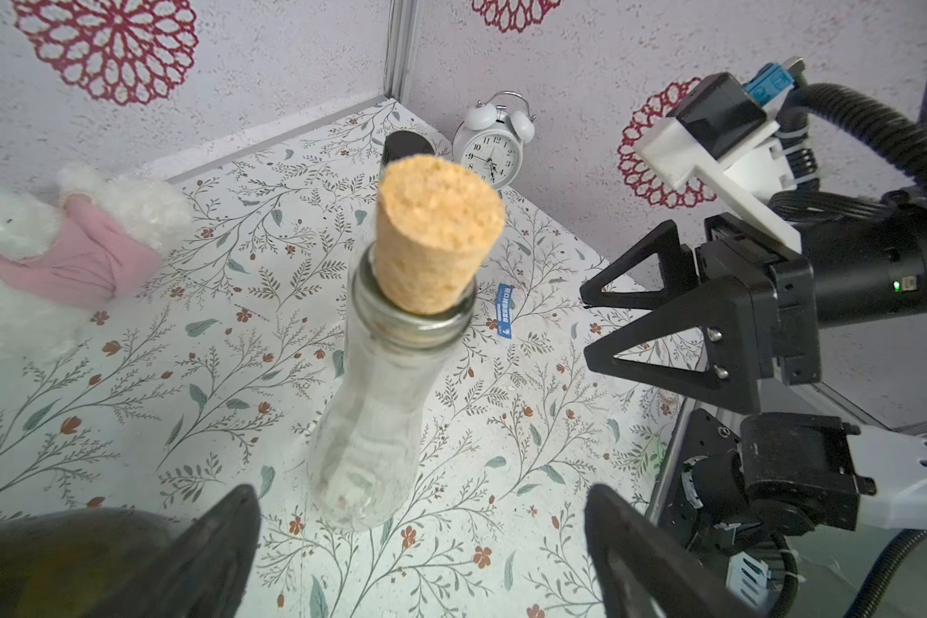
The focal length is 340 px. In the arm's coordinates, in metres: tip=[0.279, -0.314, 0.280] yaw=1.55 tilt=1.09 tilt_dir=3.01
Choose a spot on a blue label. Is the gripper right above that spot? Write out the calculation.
Blue label: pixel (504, 292)
Where the gripper would land: (367, 542)
Error right in the picture ≈ 0.163 m
Error up in the picture ≈ 0.275 m
Picture right, in the arm's axes = (cos(yaw), sin(yaw)) = (cos(1.55), sin(1.55)) = (0.021, 1.000)
Picture up, in the arm's axes = (-sin(yaw), cos(yaw)) = (-1.000, 0.021)
Move = error right × picture right + error up × picture up = 0.163 × (0.021, 1.000) + 0.275 × (-1.000, 0.021) = (-0.272, 0.169) m
New position = tip + move = (0.279, -0.314) + (-0.272, 0.169) = (0.007, -0.145) m
Length of the move = √((-0.272)² + 0.169²) = 0.320 m
Lined up (within 0.02 m)? 0.320 ≥ 0.02, so no
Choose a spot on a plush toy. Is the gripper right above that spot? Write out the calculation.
Plush toy: pixel (47, 260)
Where the gripper would land: (367, 542)
Error right in the picture ≈ -0.278 m
Error up in the picture ≈ 0.173 m
Picture right, in the arm's axes = (cos(yaw), sin(yaw)) = (cos(1.55), sin(1.55)) = (0.021, 1.000)
Picture up, in the arm's axes = (-sin(yaw), cos(yaw)) = (-1.000, 0.021)
Move = error right × picture right + error up × picture up = -0.278 × (0.021, 1.000) + 0.173 × (-1.000, 0.021) = (-0.179, -0.274) m
New position = tip + move = (0.279, -0.314) + (-0.179, -0.274) = (0.100, -0.588) m
Length of the move = √((-0.179)² + (-0.274)²) = 0.327 m
Lined up (within 0.02 m)? 0.327 ≥ 0.02, so no
